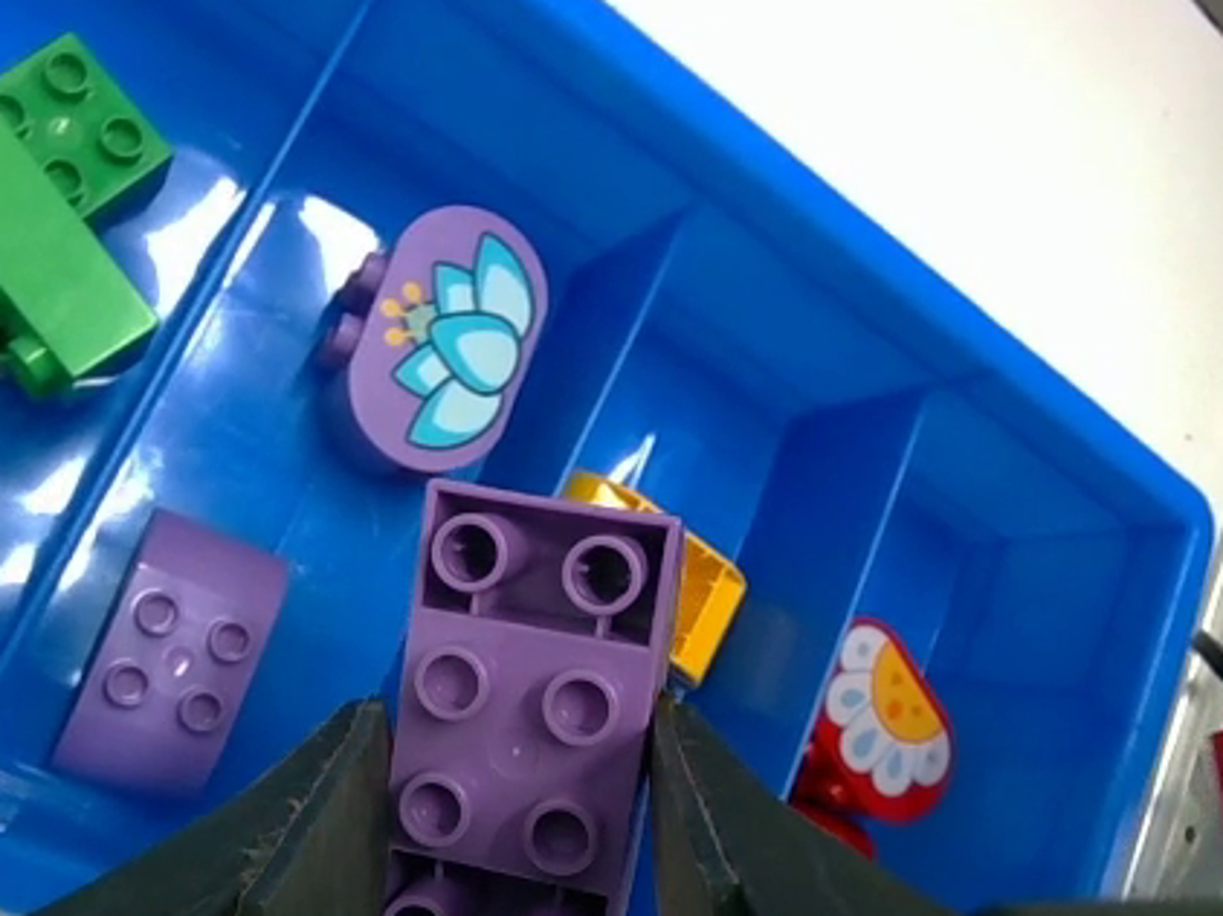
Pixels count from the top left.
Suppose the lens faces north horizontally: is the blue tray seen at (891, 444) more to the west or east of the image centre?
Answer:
East
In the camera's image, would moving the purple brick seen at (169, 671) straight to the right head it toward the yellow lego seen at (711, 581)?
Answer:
Yes
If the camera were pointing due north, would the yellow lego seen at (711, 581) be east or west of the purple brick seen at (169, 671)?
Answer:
East
